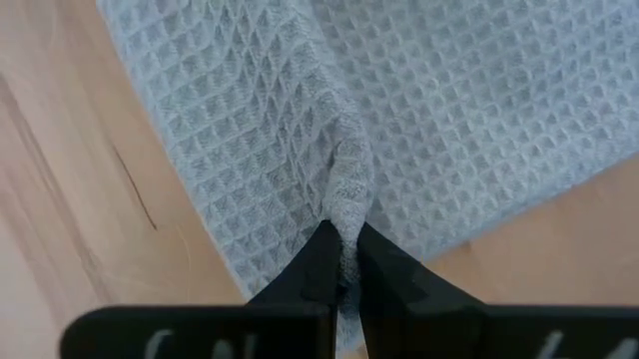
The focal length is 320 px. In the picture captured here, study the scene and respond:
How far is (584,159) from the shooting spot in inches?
5.36

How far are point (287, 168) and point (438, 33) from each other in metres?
0.079

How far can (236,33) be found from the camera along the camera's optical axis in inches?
4.68

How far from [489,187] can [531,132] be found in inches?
1.20

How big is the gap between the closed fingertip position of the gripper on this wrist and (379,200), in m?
0.024

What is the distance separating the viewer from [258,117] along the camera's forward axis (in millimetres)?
123

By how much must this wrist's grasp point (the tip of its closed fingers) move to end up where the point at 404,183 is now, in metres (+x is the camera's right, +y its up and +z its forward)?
(0.023, 0.017, 0.019)

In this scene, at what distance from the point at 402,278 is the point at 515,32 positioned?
11.8 cm

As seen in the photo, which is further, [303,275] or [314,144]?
[314,144]

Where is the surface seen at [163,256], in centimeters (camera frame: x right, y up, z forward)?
(-6.5, -3.2, 13.4)

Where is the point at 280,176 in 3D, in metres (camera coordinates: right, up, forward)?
(-0.015, 0.002, 0.124)

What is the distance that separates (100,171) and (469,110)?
152 mm

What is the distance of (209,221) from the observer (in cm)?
12.7

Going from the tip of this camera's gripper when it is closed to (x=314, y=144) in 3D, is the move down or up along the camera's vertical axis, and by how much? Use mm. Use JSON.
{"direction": "up", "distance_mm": 32}

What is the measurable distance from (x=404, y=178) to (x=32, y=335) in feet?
0.545

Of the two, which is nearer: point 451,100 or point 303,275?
point 303,275

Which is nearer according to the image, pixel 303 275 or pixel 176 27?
pixel 303 275

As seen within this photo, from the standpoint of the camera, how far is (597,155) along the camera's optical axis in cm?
13.7

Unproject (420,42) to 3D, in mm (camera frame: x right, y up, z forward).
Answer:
(40, 54, 125)

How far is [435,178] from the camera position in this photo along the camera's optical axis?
0.424ft

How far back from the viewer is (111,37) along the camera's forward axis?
0.413 feet

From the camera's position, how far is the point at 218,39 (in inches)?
4.76

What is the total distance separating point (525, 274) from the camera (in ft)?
0.468

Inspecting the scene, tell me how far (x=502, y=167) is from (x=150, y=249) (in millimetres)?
150

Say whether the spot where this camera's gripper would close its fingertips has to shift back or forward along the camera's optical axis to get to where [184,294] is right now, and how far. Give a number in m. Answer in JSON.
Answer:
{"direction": "forward", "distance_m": 0.025}
